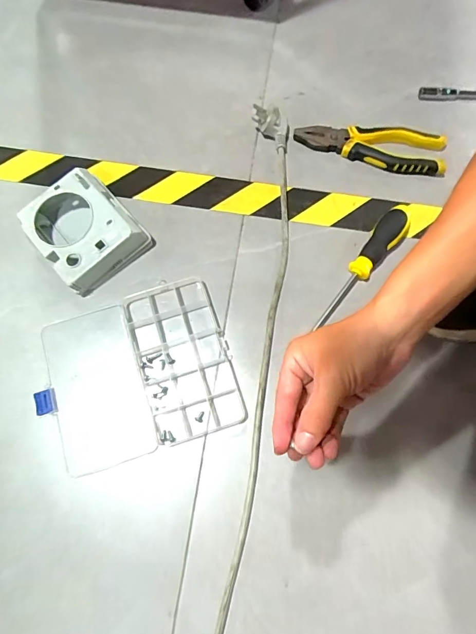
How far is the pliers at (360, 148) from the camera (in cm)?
50.4
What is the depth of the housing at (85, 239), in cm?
45.8
